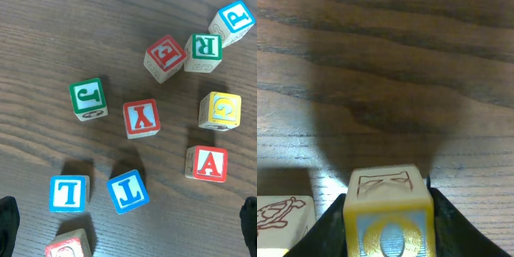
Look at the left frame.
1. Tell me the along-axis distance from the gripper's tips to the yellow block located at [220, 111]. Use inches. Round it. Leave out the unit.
5
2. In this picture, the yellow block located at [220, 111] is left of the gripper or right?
right
